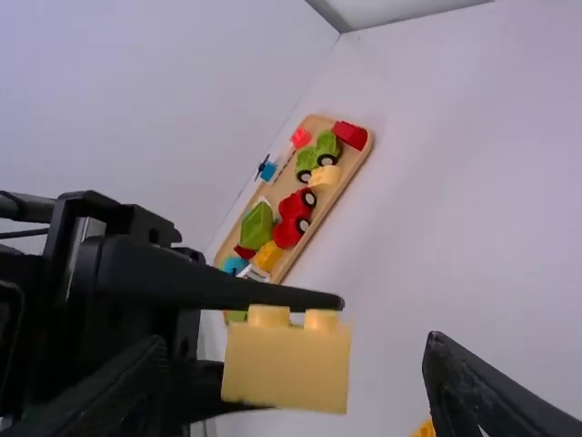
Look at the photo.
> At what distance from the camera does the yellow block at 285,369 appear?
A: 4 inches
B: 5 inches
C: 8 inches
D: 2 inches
A
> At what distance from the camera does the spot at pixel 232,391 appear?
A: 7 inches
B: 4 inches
B
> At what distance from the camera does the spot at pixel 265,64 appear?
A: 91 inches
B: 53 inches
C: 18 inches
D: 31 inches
D
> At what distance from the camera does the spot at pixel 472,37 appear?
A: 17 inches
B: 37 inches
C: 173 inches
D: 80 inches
A
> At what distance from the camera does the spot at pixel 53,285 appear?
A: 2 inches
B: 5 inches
B
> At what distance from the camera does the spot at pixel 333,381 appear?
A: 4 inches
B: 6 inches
A
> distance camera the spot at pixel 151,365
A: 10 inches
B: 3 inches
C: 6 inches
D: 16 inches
B
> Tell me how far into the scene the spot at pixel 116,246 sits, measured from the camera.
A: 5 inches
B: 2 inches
A
